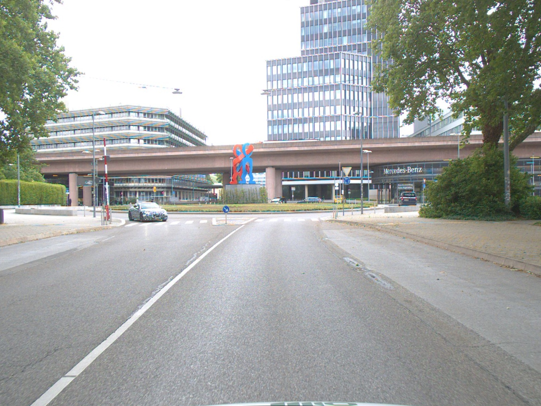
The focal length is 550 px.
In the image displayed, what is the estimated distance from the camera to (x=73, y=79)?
36.3 metres

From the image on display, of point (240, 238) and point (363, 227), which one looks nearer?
point (240, 238)

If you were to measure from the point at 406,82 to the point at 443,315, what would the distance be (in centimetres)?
2986

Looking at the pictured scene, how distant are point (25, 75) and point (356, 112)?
27.8 meters

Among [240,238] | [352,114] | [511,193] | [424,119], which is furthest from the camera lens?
[352,114]

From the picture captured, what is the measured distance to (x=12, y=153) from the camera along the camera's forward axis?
115 feet

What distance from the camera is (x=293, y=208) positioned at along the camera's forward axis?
56.6 metres

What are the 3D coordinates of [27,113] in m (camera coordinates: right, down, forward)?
(-15.85, -5.58, 36.10)

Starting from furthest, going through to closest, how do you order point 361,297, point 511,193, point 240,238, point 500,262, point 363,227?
point 511,193 > point 363,227 > point 240,238 > point 500,262 > point 361,297

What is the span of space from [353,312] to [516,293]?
3070mm

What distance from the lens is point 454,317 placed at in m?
7.23

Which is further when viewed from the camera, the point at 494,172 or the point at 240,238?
the point at 494,172

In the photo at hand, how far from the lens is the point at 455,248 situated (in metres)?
15.7

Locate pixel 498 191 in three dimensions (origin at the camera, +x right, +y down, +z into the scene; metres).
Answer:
(13.68, -0.65, 32.46)

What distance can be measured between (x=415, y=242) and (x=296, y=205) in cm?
4206

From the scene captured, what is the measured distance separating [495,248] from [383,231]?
11.0 meters

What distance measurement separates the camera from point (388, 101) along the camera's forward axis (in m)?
36.5

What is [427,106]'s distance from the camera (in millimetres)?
38840

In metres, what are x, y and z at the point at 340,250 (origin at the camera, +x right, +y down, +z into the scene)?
(2.20, 1.42, 17.09)

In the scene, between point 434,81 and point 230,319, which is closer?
point 230,319

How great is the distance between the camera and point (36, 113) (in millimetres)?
34463

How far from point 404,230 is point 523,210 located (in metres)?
12.5

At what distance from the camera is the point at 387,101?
120ft
